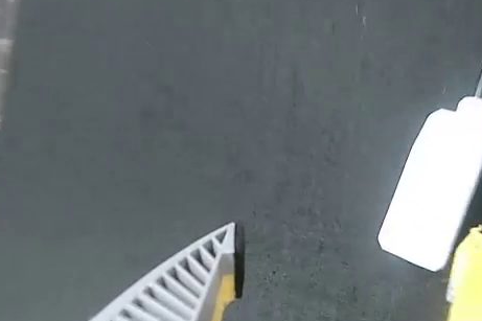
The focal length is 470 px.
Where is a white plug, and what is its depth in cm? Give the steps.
Position in the image: (435, 189)
Opposite edges: (408, 260), (470, 97)
Size in the image = sqrt((470 - 408)^2 + (260 - 97)^2) = 174 px
True size: about 5.9 cm
Depth = focal length * true size / size in the image = 470 * 5.9 / 174 = 15.9 cm
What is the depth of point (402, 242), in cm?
15.0
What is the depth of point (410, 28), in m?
0.177
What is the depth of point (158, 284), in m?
0.101
